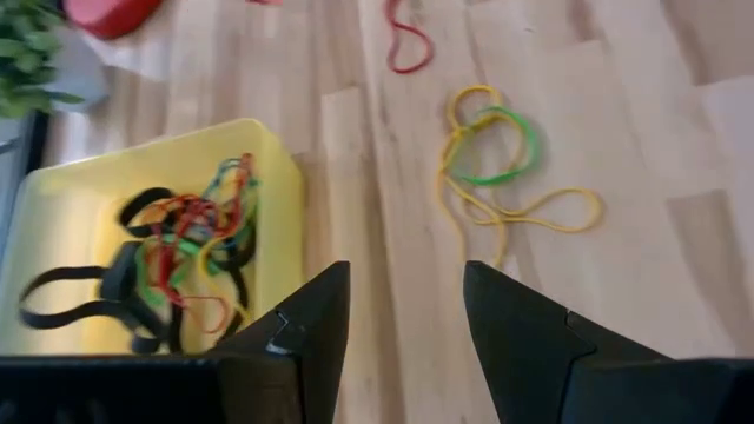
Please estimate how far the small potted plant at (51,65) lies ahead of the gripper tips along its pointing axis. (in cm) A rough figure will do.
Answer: 29 cm in the pointing direction.
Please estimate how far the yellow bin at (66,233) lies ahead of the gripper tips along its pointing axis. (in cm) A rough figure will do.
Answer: 24 cm in the pointing direction.
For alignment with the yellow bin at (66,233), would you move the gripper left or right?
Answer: For the yellow bin at (66,233), it's left.
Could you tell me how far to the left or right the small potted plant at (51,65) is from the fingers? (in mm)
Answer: Should be 327 mm to the left.
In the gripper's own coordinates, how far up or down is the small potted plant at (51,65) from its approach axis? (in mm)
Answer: You'd move 67 mm up.
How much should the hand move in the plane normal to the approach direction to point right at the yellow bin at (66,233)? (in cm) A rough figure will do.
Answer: Go 31 cm to the left and 9 cm down.
